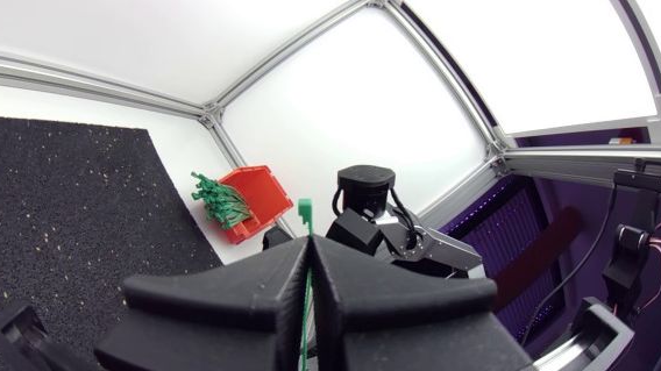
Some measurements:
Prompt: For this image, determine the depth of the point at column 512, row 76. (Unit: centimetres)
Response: 51.3 cm

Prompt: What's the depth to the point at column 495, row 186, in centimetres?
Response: 252.4 cm

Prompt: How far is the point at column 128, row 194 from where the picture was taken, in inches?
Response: 13.6 in

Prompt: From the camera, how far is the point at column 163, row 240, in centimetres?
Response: 37.2 cm

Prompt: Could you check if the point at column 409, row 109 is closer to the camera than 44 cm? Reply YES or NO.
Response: NO

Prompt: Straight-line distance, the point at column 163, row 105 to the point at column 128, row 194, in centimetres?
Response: 34.6 cm

